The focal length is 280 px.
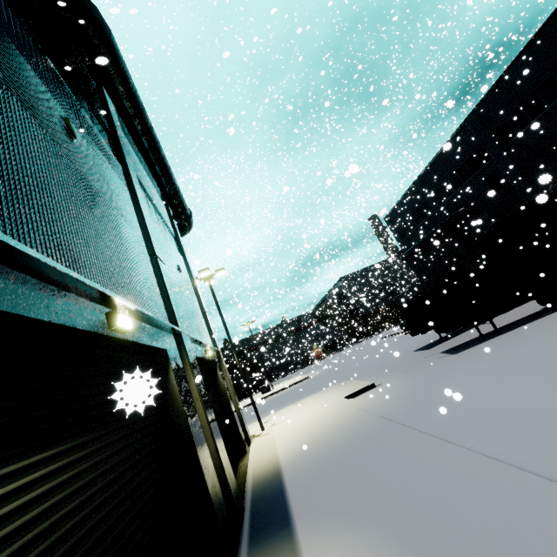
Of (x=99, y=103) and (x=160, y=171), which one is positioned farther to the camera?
(x=160, y=171)

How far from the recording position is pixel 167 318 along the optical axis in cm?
780

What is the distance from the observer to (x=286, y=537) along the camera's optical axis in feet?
17.7

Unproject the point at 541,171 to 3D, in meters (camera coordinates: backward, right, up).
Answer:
(-19.86, 18.77, 7.60)

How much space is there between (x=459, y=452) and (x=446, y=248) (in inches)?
1165

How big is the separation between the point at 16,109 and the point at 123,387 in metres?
4.96

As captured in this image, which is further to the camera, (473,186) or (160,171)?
(473,186)

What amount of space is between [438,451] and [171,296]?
7.74 metres

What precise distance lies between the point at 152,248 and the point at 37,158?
460 centimetres

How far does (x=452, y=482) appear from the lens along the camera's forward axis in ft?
16.0

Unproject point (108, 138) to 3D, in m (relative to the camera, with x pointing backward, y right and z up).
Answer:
(-9.56, -5.84, 4.80)

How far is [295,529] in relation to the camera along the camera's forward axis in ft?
18.1

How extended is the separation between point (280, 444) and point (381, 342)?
32736mm

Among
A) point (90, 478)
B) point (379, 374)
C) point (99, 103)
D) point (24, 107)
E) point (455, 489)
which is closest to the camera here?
point (90, 478)

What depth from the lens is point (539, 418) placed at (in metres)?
6.13

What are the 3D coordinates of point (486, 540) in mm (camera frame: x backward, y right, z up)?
(-3566, 2669, -3360)

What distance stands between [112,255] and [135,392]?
5.11 metres

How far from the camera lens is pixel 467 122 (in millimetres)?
23250

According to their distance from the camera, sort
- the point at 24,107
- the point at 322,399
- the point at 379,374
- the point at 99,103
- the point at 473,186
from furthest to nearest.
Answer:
the point at 473,186, the point at 379,374, the point at 322,399, the point at 99,103, the point at 24,107

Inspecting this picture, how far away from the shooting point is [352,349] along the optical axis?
52.1m

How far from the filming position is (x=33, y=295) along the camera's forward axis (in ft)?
9.30

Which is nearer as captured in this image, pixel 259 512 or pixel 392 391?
pixel 259 512

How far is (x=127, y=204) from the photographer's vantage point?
824cm
